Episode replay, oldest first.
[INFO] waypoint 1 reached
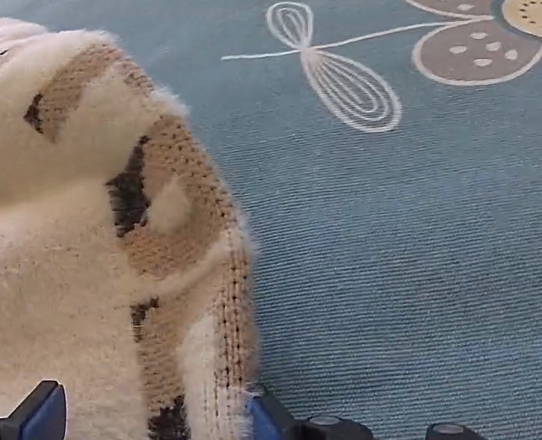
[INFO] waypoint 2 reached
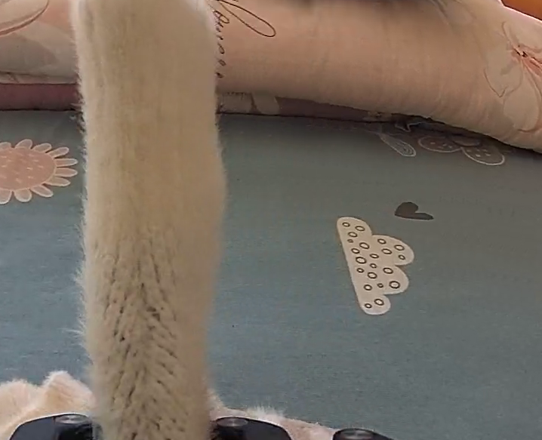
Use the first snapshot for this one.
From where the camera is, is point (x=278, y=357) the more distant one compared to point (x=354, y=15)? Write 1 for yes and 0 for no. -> 0
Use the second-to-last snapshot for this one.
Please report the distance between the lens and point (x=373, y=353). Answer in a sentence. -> It's roughly 16.5 cm from the lens.
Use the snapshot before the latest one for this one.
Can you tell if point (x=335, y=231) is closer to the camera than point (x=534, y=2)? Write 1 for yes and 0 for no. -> 1
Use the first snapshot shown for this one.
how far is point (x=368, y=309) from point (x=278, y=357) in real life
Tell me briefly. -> Somewhere around 3.2 cm.
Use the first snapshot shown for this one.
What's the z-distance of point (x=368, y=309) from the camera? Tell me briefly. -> Approximately 17.5 cm.
